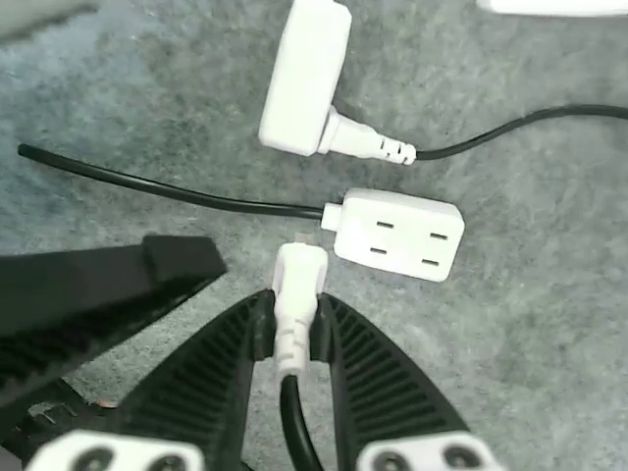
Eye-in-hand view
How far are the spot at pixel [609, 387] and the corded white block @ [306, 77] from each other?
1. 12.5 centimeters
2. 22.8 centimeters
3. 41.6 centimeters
2
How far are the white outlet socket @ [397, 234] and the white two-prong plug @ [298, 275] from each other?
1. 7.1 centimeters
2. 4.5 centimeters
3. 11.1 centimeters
1
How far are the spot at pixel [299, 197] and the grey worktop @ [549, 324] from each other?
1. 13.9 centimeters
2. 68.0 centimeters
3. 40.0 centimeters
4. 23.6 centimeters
1
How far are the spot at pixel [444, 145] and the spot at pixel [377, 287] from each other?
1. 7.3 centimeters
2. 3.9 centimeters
1
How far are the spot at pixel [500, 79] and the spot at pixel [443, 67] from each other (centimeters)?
2.3 centimeters
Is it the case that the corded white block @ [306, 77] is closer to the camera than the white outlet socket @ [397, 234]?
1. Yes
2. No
1
